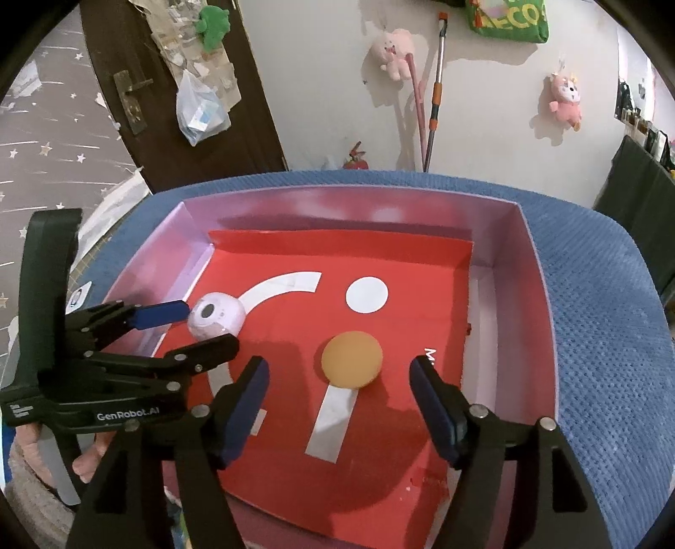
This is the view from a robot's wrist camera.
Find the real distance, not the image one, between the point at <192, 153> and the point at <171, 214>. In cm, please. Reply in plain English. Close to 81cm.
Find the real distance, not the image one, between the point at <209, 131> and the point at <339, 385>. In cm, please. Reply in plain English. Close to 97cm.
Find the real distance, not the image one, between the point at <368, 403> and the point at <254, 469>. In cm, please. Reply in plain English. Close to 9cm.
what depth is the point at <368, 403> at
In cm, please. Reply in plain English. About 15cm from the camera.
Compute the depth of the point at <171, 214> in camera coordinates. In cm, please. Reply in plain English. 22cm.
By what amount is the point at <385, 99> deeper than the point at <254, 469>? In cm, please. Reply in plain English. 79cm, approximately.
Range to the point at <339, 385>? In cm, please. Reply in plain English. The depth is 15cm.
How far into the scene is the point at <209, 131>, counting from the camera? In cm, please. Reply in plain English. Close to 71cm.
